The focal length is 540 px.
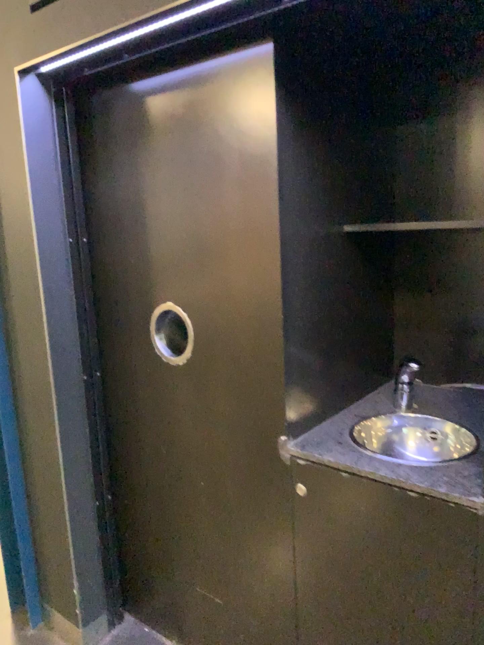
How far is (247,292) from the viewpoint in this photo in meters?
1.40

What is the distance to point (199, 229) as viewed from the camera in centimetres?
147

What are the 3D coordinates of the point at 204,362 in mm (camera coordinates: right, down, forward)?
(-105, 135, 1537)

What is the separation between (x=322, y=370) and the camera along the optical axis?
1.50m

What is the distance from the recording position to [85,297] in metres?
1.77

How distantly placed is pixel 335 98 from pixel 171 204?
1.74 feet

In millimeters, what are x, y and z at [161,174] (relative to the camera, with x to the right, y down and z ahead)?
(-225, -400, 1521)

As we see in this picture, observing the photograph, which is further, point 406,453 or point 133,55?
point 406,453

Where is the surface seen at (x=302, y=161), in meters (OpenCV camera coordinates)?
(0.15, -0.38, 1.33)

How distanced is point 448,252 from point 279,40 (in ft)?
2.80

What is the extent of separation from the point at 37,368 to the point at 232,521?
2.57ft

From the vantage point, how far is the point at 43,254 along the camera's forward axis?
163 cm

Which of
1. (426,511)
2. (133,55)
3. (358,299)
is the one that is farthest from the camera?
(358,299)

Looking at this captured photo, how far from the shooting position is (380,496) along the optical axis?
4.09 feet

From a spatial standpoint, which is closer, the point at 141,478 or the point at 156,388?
the point at 156,388

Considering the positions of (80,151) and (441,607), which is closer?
(441,607)

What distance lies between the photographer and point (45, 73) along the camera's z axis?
150 centimetres

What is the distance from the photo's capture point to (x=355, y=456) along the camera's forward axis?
135cm

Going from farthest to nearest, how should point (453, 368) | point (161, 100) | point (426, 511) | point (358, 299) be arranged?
point (453, 368) > point (358, 299) > point (161, 100) > point (426, 511)

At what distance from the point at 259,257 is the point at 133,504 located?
3.41 feet

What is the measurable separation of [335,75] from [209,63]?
13.6 inches

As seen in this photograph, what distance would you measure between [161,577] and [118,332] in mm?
845

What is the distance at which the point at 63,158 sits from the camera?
1613mm
